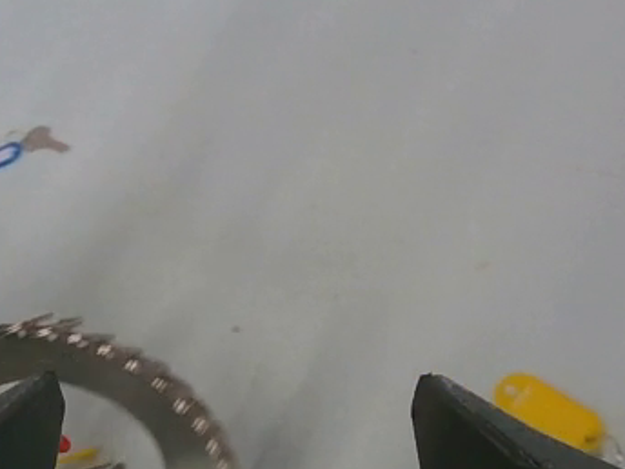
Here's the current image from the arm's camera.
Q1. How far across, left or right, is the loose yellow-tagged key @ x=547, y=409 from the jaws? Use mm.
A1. Right: 131mm.

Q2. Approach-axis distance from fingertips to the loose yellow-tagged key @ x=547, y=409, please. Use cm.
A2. 7.5cm.

